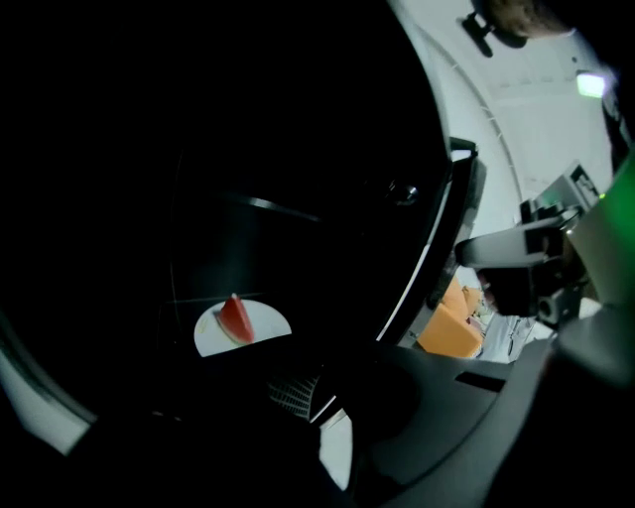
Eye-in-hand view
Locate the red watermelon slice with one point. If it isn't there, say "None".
(235,318)
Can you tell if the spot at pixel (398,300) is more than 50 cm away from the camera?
nope
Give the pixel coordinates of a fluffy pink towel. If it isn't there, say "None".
None
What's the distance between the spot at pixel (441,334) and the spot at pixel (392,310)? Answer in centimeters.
128.3 cm
